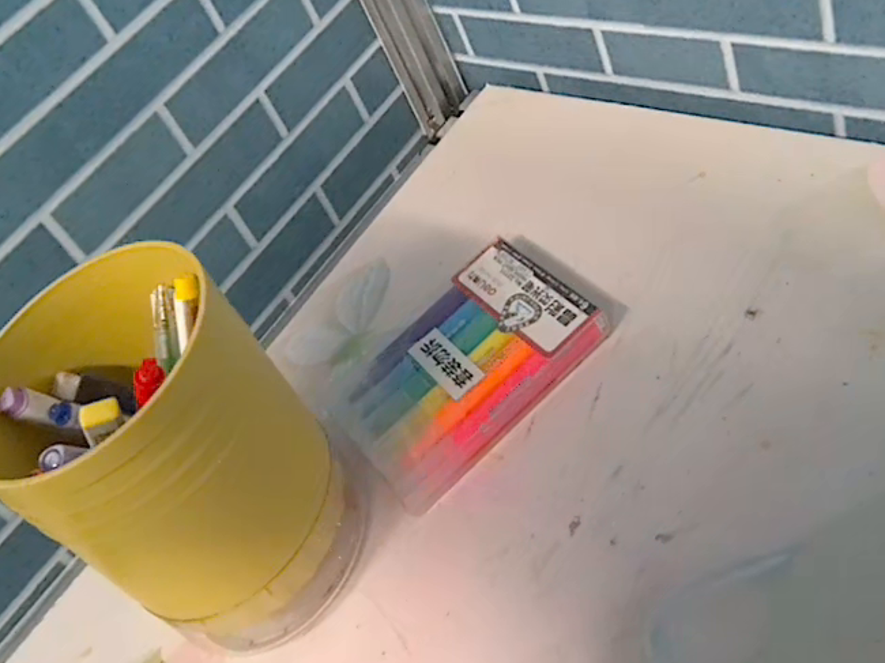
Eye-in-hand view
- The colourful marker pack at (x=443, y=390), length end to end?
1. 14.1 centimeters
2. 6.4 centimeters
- 1. 14.1 centimeters
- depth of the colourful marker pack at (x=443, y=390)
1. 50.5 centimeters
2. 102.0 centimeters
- 1. 50.5 centimeters
